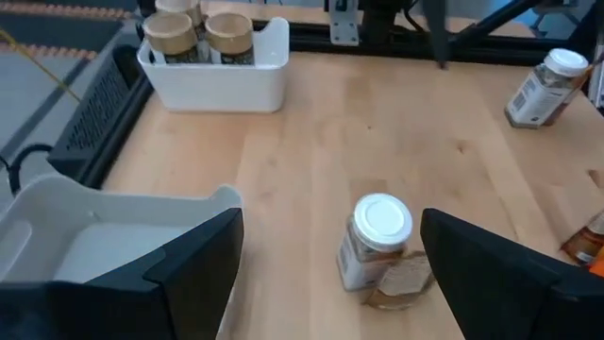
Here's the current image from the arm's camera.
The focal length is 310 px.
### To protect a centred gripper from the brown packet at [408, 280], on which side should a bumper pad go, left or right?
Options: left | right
right

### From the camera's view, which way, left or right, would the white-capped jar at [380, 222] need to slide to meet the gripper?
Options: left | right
left

